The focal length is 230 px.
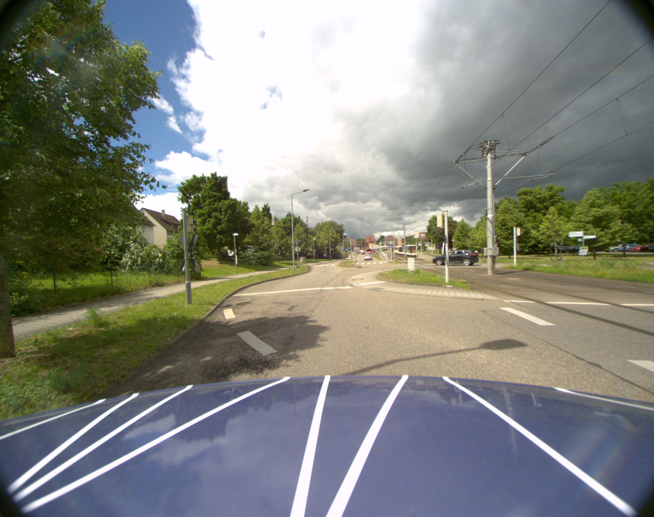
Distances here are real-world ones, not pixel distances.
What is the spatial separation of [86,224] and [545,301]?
11000 millimetres

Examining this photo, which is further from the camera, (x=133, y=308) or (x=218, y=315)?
(x=133, y=308)

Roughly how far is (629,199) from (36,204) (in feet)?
162

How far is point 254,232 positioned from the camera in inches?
1294

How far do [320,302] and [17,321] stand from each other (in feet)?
27.6

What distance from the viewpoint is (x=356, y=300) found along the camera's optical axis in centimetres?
840

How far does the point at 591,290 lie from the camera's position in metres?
7.99

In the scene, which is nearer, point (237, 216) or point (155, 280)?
point (155, 280)

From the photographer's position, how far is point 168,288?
41.7ft

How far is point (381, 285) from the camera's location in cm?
1182

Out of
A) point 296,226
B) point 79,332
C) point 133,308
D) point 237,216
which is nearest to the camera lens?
point 79,332

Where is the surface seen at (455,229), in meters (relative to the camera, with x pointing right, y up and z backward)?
(33.04, 8.24, -59.91)

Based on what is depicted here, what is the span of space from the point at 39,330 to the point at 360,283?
11.8 meters

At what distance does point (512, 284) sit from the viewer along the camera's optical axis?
10255mm

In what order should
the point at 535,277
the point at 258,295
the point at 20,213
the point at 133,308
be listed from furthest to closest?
the point at 535,277 > the point at 258,295 > the point at 133,308 > the point at 20,213

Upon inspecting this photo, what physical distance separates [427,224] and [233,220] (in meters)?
69.0

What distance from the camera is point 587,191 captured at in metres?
27.7

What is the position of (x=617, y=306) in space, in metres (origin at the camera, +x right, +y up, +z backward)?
(7.42, -1.17, -5.88)

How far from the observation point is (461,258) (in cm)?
2391

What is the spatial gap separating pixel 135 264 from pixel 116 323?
15.5 m

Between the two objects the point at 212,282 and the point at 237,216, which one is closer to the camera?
the point at 212,282

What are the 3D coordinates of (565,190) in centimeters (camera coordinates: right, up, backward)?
(4383, 1296, -4249)

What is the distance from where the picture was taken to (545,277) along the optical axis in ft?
39.0
